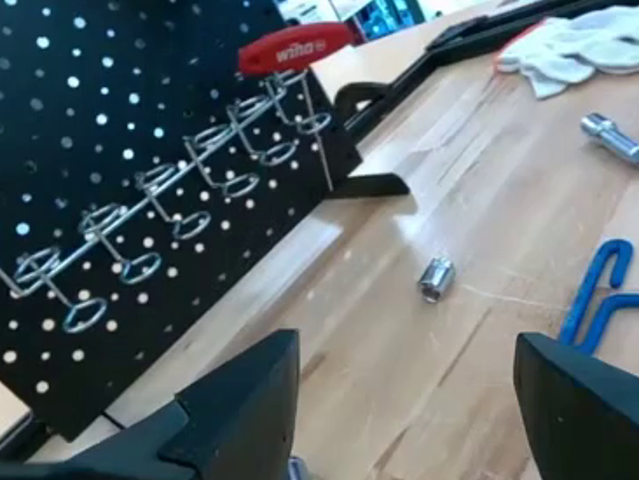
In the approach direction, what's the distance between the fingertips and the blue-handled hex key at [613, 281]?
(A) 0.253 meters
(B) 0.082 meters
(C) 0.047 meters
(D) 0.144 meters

D

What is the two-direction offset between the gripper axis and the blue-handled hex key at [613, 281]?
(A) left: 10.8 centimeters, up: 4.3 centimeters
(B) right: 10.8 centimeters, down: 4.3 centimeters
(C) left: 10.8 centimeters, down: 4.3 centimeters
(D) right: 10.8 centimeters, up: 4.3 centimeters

B

